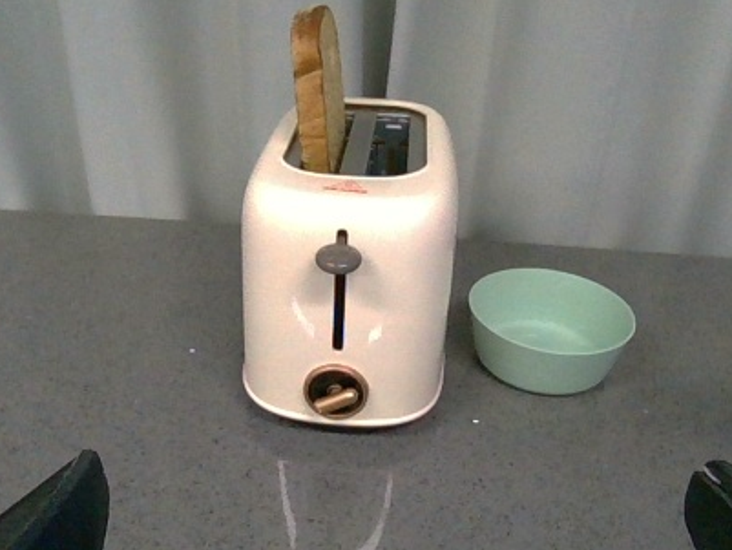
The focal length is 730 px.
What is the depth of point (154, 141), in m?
0.716
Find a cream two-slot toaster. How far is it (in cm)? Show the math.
Position in the image: (349, 249)
Opposite edges: (243, 263), (451, 263)
Size in pixels = 451 − 243 = 208 px
Real size ≈ 12.0 cm
Distance from the camera = focal length × real size ÷ size in pixels = 730 × 12.0 ÷ 208 = 42.1 cm
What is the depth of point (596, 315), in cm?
56.4
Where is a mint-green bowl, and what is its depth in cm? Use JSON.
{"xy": [552, 331], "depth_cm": 58.3}
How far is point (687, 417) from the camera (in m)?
0.505
